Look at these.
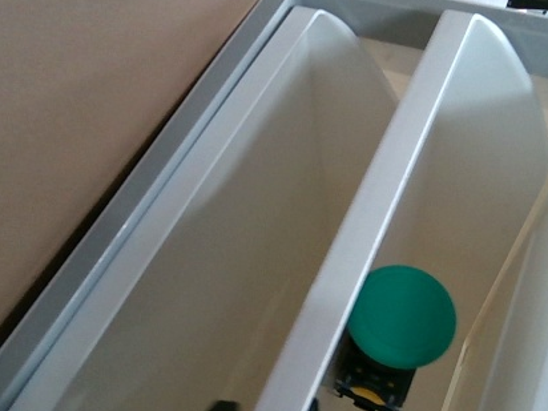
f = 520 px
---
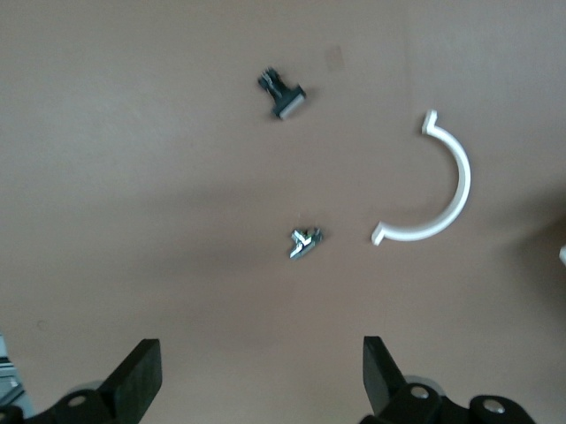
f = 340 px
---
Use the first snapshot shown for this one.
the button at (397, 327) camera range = 169mm.
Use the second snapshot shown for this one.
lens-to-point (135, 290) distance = 587mm.
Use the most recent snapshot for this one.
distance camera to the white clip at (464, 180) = 463mm.
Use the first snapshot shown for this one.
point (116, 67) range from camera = 167mm.
